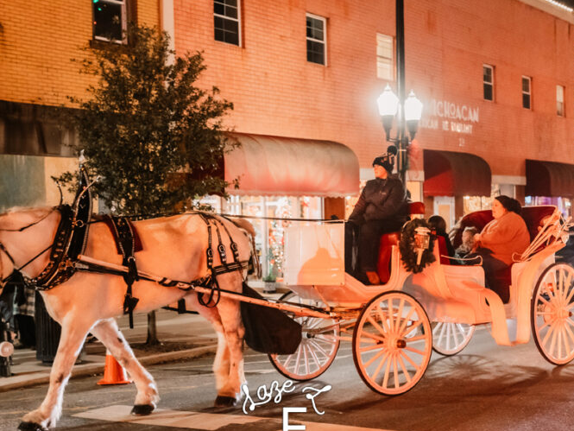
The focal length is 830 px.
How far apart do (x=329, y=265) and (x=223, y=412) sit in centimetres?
184

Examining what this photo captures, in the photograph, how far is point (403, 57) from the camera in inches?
606

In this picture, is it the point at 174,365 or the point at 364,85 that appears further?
the point at 364,85

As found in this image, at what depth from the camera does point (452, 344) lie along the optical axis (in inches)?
459

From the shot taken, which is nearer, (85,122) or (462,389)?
(462,389)

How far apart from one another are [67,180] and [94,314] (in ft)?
15.8

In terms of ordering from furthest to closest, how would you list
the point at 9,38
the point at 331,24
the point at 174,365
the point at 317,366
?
the point at 331,24, the point at 9,38, the point at 174,365, the point at 317,366

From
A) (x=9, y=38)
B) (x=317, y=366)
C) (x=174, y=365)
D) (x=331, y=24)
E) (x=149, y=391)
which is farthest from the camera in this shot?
(x=331, y=24)

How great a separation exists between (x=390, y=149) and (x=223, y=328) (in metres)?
7.66

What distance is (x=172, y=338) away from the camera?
44.2ft

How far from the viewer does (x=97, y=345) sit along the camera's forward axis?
41.8 ft

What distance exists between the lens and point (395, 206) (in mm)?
8782

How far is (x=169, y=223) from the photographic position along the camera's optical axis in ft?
26.8

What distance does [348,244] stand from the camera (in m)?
8.89

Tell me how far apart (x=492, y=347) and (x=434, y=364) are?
1.87 metres

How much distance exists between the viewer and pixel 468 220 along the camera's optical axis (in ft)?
37.2

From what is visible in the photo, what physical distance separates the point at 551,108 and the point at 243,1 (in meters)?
16.3

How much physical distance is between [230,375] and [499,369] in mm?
3466

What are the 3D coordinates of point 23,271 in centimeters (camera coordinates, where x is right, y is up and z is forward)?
(-233, -50, 732)

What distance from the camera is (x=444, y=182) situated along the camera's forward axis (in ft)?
78.8

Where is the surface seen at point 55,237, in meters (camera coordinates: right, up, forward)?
(-2.04, -0.19, 7.31)

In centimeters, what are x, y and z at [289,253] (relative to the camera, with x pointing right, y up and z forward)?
(3, -40, 879)

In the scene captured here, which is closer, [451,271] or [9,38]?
[451,271]
